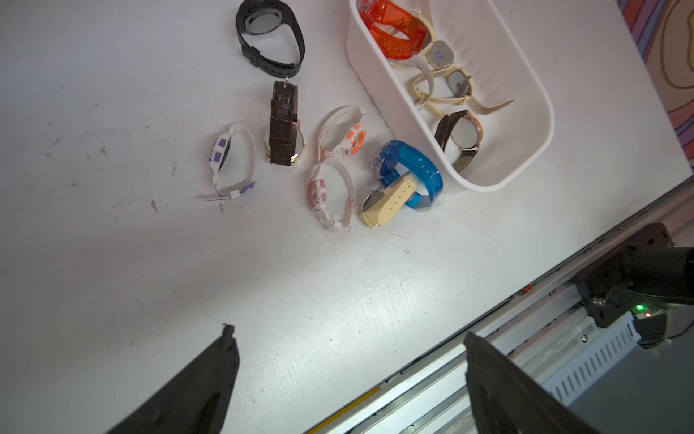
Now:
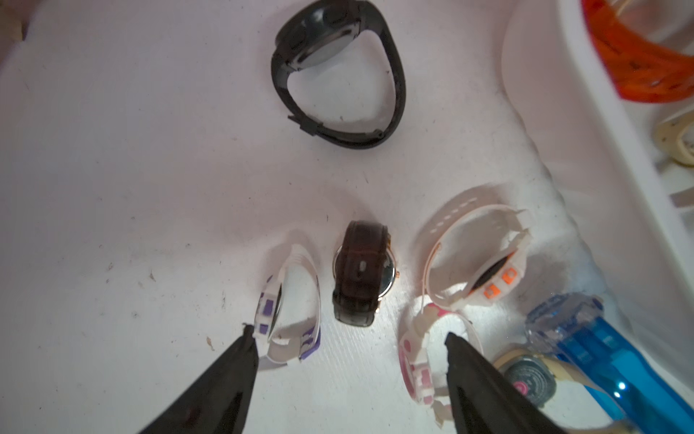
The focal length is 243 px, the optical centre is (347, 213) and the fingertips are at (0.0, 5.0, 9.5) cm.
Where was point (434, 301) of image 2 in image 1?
[324, 151]
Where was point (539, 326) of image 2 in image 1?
[376, 163]
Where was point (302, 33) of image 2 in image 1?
[255, 4]
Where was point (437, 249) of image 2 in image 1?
[325, 134]
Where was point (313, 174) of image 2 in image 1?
[252, 89]
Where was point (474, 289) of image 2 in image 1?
[343, 139]
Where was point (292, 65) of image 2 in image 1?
[246, 23]
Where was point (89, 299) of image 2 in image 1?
[18, 171]
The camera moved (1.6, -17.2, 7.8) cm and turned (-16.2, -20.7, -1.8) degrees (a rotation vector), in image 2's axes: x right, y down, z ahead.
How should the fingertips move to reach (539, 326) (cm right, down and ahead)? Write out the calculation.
Same point in image 1: (376, 163)
Lens distortion: small
With the camera's turn undone = (376, 163) rotated by (16.2, 20.7, 1.8) degrees = (487, 74)
Shift in y = 74 - 326 = -252 px
Pixels from centre = 74 - 213 = -139 px
Depth = (focal length * move down - pixels from centre * move ahead) / shift = (243 * (-17.2) - (-139) * 7.8) / (-252) = (-4179.6 - (-1084.2)) / (-252) = -3095.4 / (-252) = 12.3 cm
Right of the camera ≈ 9.7 cm
Down from the camera ≈ 5.4 cm
Offset = (right, down, depth) - fingertips = (9.7, 5.4, 12.3) - (0.0, 5.0, 9.5) = (9.7, 0.4, 2.8) cm
Would closing now pinch that exact spot? no
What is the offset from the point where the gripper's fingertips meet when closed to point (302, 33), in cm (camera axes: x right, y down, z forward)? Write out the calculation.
Same point in image 1: (255, 4)
Lens distortion: small, but non-square pixels can throw off triangulation
Depth ≈ 10.7 cm
Right of the camera ≈ -2.0 cm
Down from the camera ≈ -7.5 cm
Offset = (right, down, depth) - fingertips = (-2.0, -7.5, 10.7) - (0.0, 5.0, 9.5) = (-2.0, -12.5, 1.2) cm
Would closing now pinch that exact spot? no
